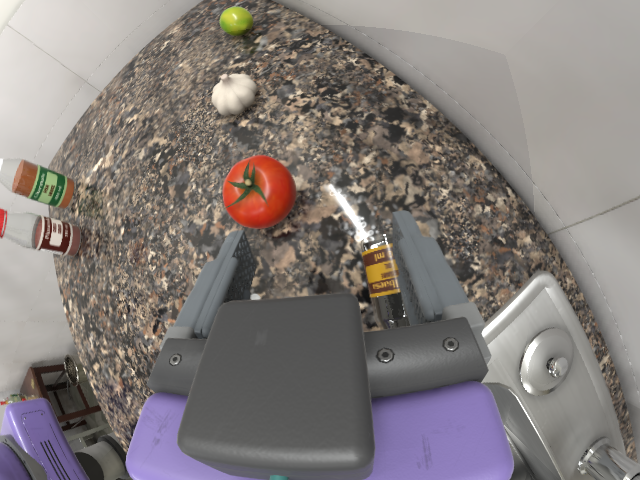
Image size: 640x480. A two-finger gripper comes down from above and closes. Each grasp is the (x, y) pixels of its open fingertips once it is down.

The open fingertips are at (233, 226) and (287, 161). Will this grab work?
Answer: Yes

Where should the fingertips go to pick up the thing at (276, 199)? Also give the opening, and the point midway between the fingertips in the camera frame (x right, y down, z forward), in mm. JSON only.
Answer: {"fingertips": [[233, 232], [291, 158]], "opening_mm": 86, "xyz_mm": [-52, -40, 239]}

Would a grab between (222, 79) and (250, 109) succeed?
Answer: Yes

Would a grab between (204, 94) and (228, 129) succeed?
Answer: No

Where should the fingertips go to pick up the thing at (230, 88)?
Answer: [[219, 80], [250, 110]]

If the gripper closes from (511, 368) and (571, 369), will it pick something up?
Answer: Yes

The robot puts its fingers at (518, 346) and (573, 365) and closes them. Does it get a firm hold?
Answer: Yes

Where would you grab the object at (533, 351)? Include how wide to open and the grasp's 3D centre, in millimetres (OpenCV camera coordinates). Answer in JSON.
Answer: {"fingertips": [[514, 355], [572, 367]], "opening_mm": 82, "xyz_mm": [214, 115, 178]}

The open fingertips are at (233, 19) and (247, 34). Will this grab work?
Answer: Yes

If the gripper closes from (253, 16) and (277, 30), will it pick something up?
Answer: No

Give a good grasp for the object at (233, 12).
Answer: [[218, 29], [259, 24]]

